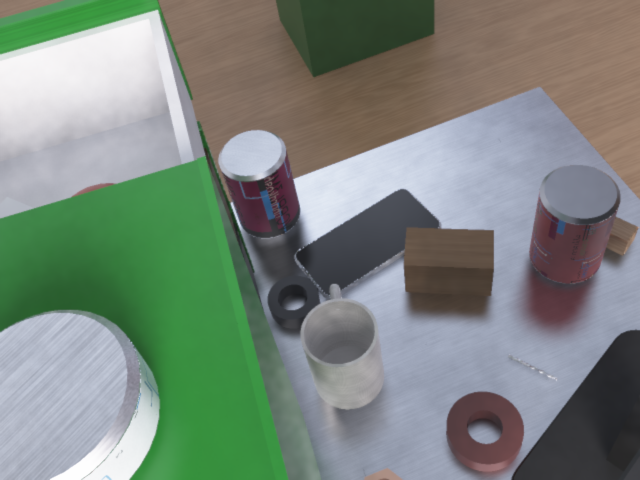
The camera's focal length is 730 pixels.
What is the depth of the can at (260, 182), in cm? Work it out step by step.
Physical size ~ 12.5 cm
Opposite edges: (244, 132), (278, 235)
Size in the image = sqrt((278 - 244)**2 + (235 - 132)**2) = 108 px
Distance = focal length * physical size / size in the image = 730 * 12.5 / 108 = 84.5 cm
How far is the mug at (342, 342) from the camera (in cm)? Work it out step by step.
Physical size ~ 11.0 cm
Opposite edges: (329, 300), (361, 405)
Size in the image = sqrt((361 - 329)**2 + (405 - 300)**2) = 110 px
Distance = focal length * physical size / size in the image = 730 * 11.0 / 110 = 73.0 cm
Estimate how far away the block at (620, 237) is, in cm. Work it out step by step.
Physical size ~ 3.2 cm
Opposite edges: (615, 251), (627, 222)
Size in the image = sqrt((627 - 615)**2 + (251 - 222)**2) = 31 px
Distance = focal length * physical size / size in the image = 730 * 3.2 / 31 = 75.4 cm
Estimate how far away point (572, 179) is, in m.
0.70
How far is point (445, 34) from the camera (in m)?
2.04
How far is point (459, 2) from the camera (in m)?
2.12
